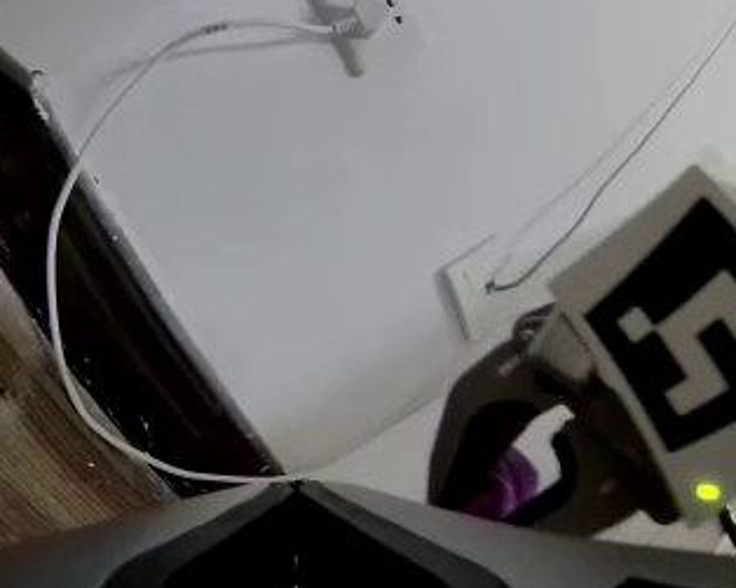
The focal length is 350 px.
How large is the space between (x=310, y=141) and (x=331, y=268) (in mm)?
112

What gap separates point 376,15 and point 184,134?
194 millimetres

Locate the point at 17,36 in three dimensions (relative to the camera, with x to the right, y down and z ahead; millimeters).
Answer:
(-261, -213, 156)

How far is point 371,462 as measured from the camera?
34.4cm

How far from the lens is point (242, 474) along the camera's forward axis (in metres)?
0.31

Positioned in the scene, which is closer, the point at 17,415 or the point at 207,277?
the point at 17,415

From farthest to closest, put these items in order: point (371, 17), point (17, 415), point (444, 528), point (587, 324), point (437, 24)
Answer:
point (437, 24)
point (371, 17)
point (17, 415)
point (587, 324)
point (444, 528)

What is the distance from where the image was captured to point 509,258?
40.5cm

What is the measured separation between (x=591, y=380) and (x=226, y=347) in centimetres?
26.7

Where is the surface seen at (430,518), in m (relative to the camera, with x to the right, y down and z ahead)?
(0.017, 0.055, 0.080)

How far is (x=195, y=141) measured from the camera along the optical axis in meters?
0.24

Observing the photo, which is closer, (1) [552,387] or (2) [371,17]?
(1) [552,387]

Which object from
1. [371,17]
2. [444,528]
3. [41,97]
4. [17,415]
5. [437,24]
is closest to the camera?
[444,528]

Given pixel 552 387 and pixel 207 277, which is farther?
pixel 207 277

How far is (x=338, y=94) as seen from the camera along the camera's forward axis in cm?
28.7

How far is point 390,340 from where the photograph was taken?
14.19 inches

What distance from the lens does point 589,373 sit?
121mm

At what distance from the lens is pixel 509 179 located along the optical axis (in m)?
0.39

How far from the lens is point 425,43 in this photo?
1.021 feet

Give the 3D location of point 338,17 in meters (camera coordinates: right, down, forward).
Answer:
(-0.015, -0.237, 0.261)

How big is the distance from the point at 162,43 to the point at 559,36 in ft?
1.52

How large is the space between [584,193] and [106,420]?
1.987 ft

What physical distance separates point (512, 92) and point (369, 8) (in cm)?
19.1
